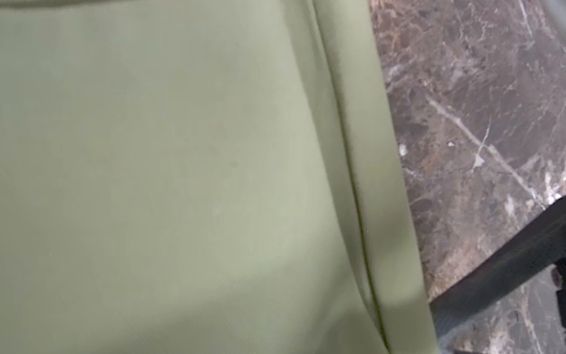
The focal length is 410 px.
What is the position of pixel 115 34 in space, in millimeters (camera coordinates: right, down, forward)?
(-33, -27, 90)

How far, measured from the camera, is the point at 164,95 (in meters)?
0.091

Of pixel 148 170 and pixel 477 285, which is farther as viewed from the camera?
pixel 477 285

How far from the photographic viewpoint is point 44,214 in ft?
0.253

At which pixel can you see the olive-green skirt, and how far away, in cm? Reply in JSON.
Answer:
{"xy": [77, 206], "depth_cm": 7.9}

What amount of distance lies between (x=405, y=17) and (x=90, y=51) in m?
0.116

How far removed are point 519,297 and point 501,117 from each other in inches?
3.01

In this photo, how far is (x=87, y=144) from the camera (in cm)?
8.1

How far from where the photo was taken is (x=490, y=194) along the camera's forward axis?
0.538 feet

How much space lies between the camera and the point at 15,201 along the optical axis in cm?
7.6

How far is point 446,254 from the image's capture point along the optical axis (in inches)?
5.64

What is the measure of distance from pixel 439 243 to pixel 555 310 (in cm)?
8.6

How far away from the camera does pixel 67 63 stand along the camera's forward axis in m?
0.084

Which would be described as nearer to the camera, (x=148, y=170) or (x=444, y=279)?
(x=148, y=170)

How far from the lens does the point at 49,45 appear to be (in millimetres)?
84

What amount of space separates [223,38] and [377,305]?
80 mm

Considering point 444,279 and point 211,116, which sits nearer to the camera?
point 211,116

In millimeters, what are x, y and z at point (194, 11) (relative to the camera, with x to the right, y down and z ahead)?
(-20, -36, 101)
